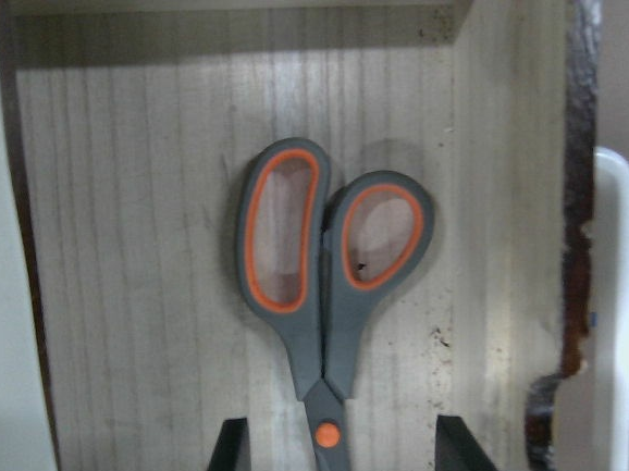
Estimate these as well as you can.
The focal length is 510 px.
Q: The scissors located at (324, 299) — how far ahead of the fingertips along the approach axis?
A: 5.2 cm forward.
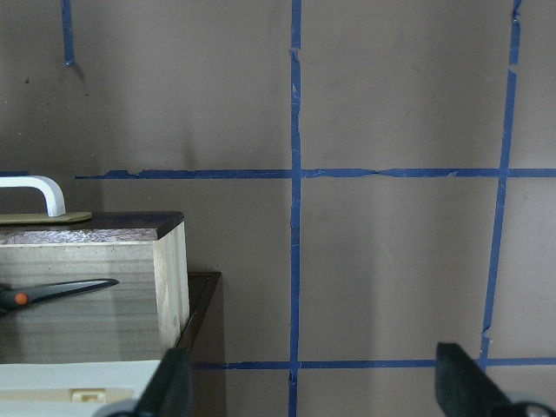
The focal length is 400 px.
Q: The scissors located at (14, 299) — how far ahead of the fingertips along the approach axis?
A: 16.6 cm forward.
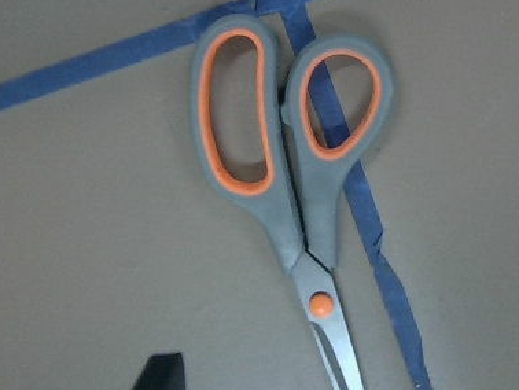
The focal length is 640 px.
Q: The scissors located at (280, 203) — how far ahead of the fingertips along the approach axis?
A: 9.2 cm forward.
